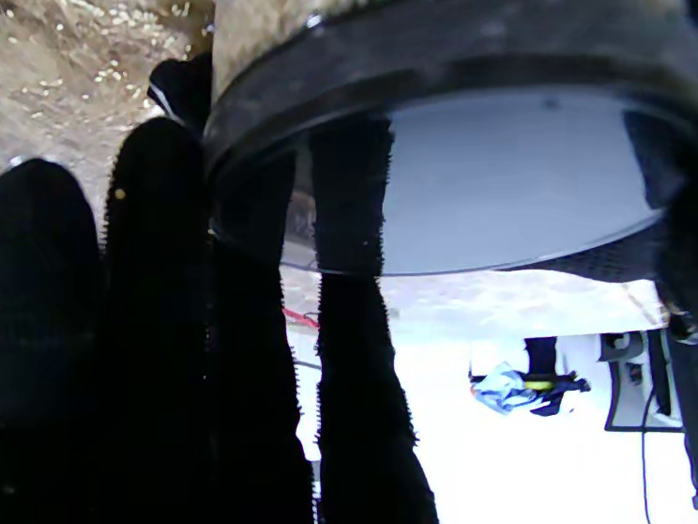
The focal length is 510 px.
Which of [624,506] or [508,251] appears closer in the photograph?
[508,251]

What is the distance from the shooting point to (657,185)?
100 millimetres

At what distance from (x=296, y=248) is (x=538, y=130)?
57mm

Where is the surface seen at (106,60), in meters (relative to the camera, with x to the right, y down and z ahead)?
(-0.093, -0.078, 0.185)

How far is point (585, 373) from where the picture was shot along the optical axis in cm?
242.7

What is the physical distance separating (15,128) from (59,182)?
188 millimetres

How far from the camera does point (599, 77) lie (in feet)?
0.256

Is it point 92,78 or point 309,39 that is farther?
point 92,78

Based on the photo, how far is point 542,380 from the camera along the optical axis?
229.2 cm

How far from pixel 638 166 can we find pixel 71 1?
16.8cm

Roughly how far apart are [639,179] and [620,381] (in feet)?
8.493

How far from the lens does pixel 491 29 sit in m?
0.077

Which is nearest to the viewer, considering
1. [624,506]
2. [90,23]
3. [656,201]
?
[656,201]

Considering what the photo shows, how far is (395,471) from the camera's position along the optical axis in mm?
118

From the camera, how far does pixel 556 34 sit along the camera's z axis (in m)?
0.077

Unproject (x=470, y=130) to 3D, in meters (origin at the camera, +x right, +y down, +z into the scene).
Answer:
(0.018, -0.021, 0.086)

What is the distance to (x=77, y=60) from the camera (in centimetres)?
18.4

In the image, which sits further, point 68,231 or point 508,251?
point 508,251

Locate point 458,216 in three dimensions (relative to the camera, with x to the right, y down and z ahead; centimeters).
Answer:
(2.2, -1.0, 11.4)

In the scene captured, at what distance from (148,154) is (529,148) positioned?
0.070m

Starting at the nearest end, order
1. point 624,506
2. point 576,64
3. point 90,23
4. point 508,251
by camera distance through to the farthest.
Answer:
point 576,64, point 508,251, point 90,23, point 624,506

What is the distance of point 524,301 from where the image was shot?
1.969 feet
